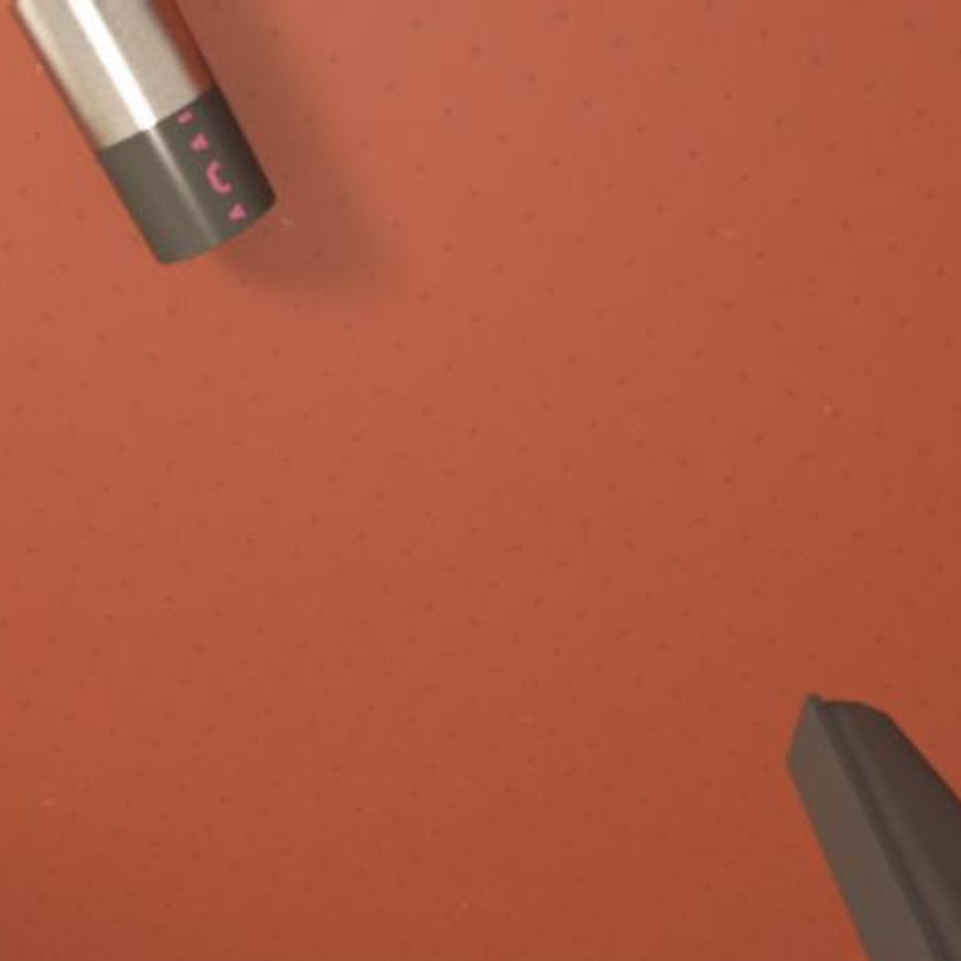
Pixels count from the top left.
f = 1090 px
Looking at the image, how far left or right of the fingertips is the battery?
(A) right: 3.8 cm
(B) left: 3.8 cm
(B)

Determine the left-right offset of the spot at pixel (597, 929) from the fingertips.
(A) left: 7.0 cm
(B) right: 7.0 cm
(B)

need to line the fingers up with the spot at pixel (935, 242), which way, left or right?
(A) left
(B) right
(B)

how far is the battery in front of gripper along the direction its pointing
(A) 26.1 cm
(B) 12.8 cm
(B)

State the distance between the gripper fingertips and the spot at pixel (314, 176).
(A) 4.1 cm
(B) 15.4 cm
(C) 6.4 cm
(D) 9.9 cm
(B)

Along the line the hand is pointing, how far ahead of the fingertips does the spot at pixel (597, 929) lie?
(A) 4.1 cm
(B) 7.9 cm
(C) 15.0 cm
(C)

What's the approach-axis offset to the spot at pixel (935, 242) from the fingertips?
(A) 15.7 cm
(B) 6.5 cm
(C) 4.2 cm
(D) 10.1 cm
(A)

